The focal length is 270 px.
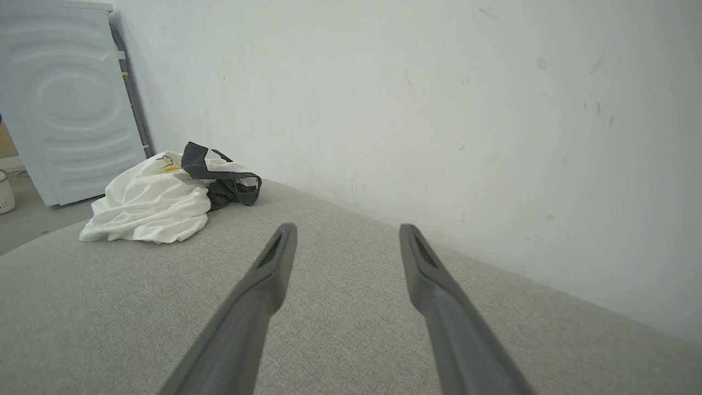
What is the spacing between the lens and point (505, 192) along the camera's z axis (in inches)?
16.83

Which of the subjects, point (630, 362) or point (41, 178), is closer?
point (630, 362)

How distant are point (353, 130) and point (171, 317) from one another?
0.450 m

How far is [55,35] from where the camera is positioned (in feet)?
3.546

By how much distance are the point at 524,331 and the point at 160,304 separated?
362mm

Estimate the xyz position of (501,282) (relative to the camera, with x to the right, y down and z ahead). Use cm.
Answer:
(18.9, 10.6, 32.9)

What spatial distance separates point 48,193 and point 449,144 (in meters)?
1.739

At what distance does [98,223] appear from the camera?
37.8 cm

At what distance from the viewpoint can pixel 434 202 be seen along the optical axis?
0.518 m

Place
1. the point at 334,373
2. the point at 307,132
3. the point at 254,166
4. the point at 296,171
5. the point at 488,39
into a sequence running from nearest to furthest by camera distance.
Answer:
the point at 334,373 → the point at 488,39 → the point at 307,132 → the point at 296,171 → the point at 254,166

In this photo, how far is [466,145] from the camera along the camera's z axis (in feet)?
1.441

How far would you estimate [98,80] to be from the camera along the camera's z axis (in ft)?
4.092

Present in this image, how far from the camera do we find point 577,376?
0.216 metres

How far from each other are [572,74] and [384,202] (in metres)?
0.376

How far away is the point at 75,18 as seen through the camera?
3.651 feet

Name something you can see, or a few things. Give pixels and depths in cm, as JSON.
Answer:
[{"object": "white appliance", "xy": [66, 99], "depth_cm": 118.2}, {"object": "garment", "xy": [154, 199], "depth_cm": 39.9}]

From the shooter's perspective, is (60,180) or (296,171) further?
(60,180)

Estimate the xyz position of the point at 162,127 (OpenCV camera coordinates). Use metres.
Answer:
(-0.955, -0.356, 1.373)
